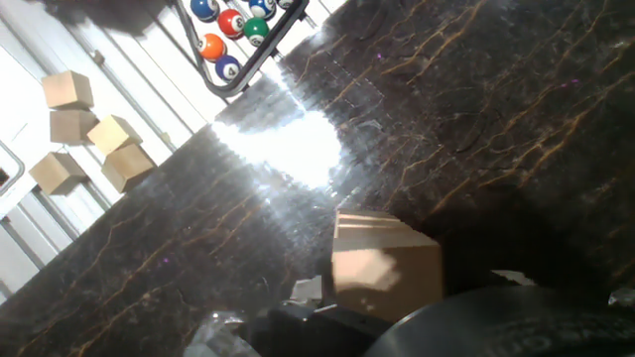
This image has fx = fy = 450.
Question: camera to the surface at 337,118 distance pls
No need to be exact.
Answer: approximately 48 cm

Question: the depth at the surface at 109,306? No need to be exact.
Answer: approximately 49 cm

Question: What's the range from the camera to the surface at 414,70? No need to be exact.
Answer: approximately 48 cm

